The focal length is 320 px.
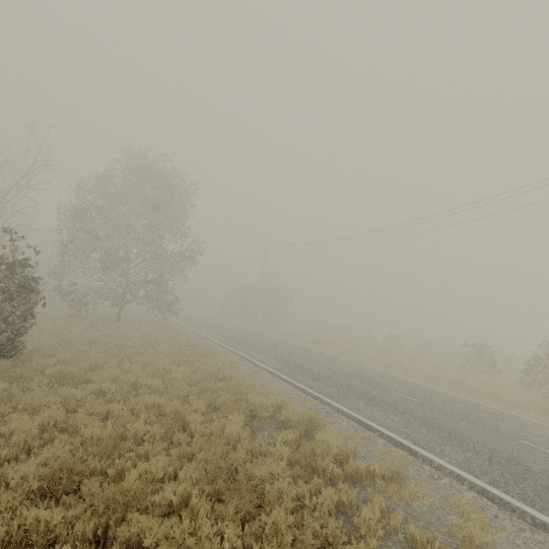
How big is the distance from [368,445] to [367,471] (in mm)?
1896

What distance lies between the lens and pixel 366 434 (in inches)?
372

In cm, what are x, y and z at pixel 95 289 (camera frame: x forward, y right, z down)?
(2693, -1504, 131)

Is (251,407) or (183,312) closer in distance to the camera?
(251,407)

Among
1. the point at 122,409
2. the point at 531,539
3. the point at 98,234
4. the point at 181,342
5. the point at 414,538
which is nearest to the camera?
the point at 414,538

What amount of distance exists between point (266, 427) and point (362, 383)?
7.11 m

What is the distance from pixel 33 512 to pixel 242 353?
15403 millimetres

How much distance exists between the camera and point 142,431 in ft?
24.3

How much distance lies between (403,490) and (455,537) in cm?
125

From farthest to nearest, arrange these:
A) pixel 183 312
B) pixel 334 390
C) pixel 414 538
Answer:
1. pixel 183 312
2. pixel 334 390
3. pixel 414 538

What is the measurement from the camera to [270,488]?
5508mm

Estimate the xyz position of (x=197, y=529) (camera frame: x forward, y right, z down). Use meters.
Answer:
(4.79, -1.13, 3.72)

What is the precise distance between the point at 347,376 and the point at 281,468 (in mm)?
10194

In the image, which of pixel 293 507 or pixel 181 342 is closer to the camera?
pixel 293 507

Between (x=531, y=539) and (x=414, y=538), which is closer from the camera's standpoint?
(x=414, y=538)

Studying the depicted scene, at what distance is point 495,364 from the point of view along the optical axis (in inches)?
876

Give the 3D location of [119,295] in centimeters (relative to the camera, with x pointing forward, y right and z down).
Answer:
(2676, -1297, 180)

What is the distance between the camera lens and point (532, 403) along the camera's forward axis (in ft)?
51.7

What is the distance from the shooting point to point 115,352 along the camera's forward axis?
15.6 metres

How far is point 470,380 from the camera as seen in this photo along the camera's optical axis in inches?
680
